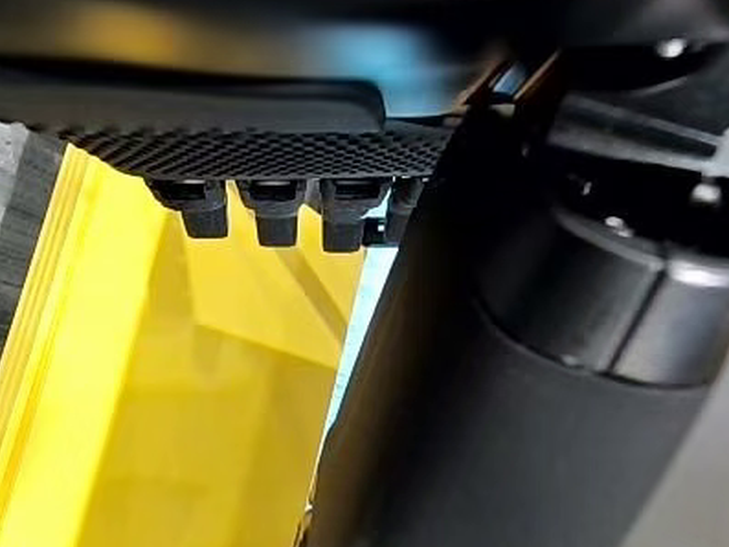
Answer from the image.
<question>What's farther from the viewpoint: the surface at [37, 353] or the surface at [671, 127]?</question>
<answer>the surface at [37, 353]</answer>
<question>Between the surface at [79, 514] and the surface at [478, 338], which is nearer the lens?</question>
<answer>the surface at [478, 338]</answer>
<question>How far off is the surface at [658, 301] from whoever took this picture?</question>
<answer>58 mm</answer>
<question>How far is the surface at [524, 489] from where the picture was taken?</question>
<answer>70 mm</answer>
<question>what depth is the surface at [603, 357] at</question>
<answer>61 mm</answer>
